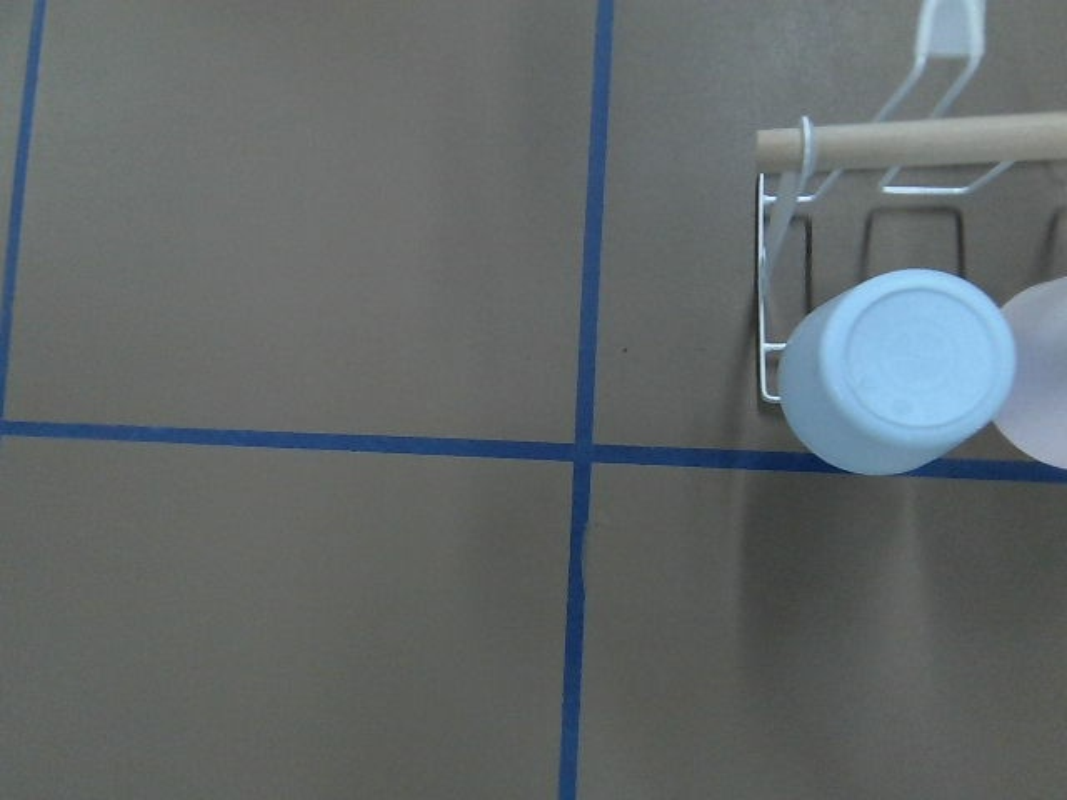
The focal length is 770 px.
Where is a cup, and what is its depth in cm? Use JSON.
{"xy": [897, 367], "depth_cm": 24.2}
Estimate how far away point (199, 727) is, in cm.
45.3
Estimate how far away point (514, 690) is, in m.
0.414
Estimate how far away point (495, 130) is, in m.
0.451
